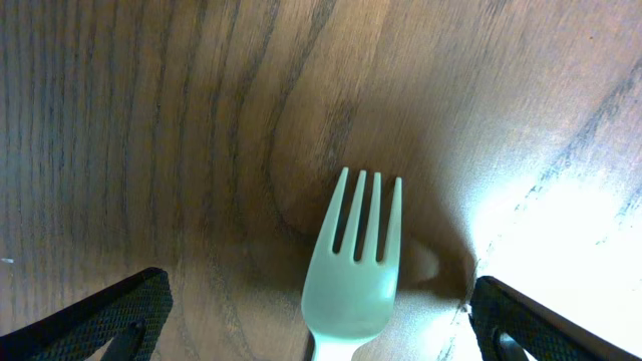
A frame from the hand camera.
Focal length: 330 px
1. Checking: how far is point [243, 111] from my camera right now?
9.2 centimetres.
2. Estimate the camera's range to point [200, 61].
Looks like 9.0 centimetres.
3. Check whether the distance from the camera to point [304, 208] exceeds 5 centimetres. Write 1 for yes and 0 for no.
1
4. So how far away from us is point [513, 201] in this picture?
Looks like 8.9 centimetres.
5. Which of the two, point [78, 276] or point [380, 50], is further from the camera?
Point [78, 276] is further away.
